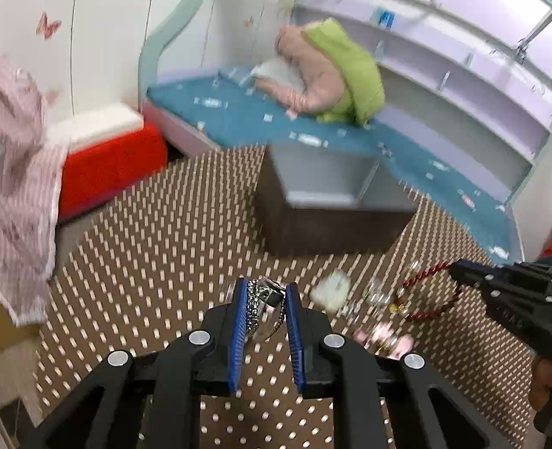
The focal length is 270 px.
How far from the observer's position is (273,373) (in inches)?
6.51

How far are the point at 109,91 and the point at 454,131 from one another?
1.97 metres

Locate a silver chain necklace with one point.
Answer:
[262, 312]

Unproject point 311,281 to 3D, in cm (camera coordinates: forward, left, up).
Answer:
(23.3, -3.1, -5.1)

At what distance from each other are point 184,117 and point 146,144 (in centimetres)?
21.5

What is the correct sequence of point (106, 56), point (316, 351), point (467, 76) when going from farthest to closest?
point (467, 76) → point (106, 56) → point (316, 351)

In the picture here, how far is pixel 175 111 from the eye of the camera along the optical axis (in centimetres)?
105.9

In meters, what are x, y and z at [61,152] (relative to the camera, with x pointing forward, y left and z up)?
(0.751, 0.833, 0.282)

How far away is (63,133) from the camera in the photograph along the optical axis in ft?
2.70

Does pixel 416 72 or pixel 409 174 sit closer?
pixel 409 174

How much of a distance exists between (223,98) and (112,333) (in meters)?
1.30

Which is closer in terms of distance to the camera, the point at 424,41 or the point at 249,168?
the point at 249,168

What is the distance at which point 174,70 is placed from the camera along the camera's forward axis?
48.78 inches

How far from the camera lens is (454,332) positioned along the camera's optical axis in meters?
0.22

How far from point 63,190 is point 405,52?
194.5cm

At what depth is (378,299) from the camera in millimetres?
229

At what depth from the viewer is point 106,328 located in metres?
0.15

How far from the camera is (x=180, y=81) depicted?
1.29 meters
